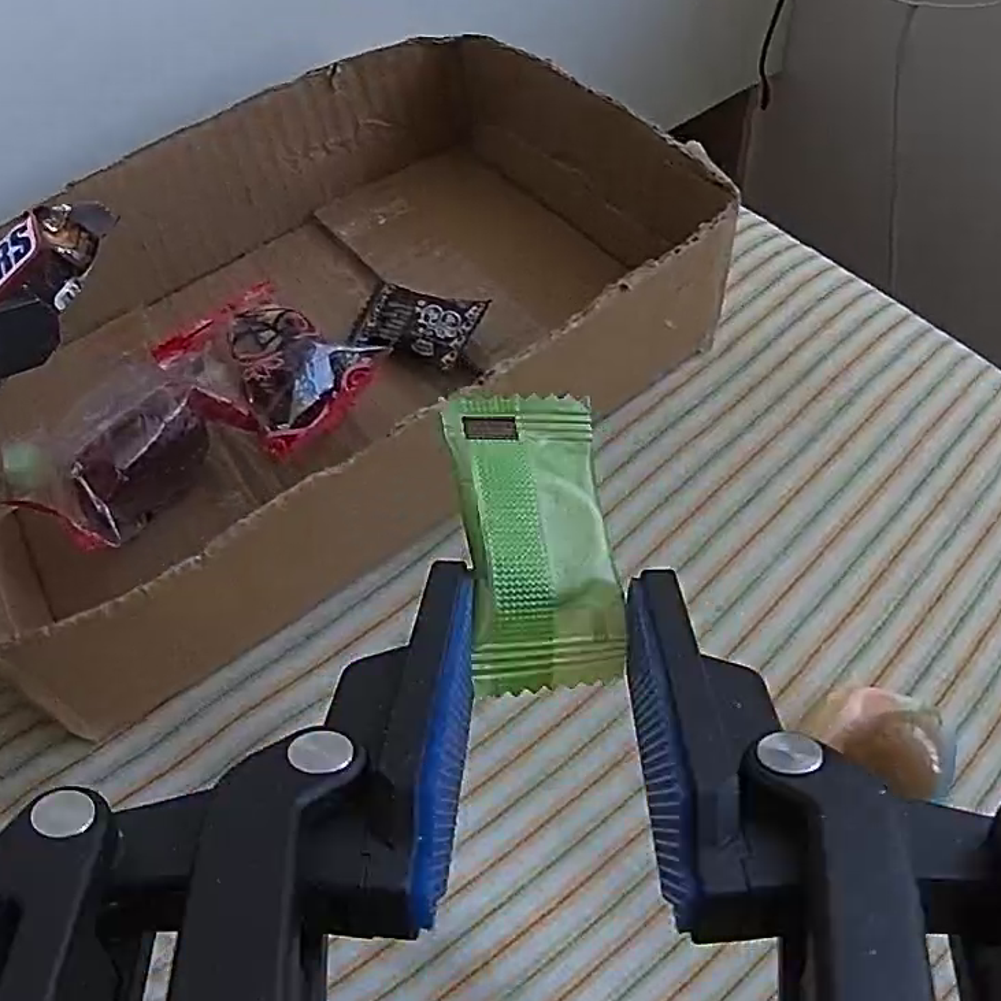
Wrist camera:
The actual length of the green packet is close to 47 millimeters.
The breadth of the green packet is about 21 millimeters.
